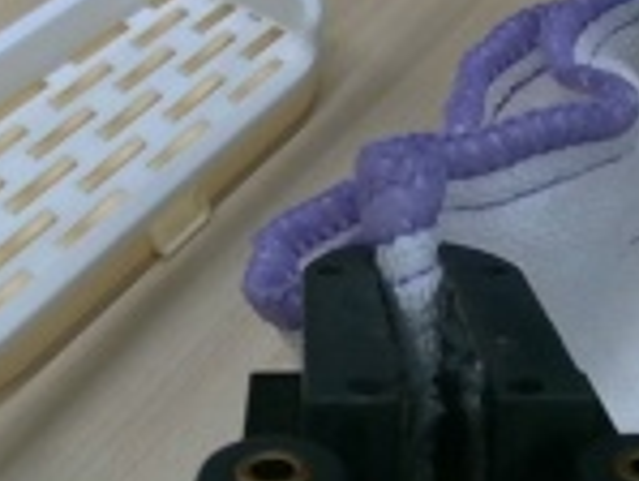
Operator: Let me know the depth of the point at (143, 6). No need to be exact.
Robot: 0.27 m
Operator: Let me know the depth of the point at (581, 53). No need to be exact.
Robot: 0.12 m
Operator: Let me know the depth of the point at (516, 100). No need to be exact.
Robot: 0.12 m
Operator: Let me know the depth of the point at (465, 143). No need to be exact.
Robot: 0.11 m
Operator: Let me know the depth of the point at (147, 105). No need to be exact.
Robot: 0.25 m
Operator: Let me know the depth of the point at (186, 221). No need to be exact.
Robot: 0.24 m
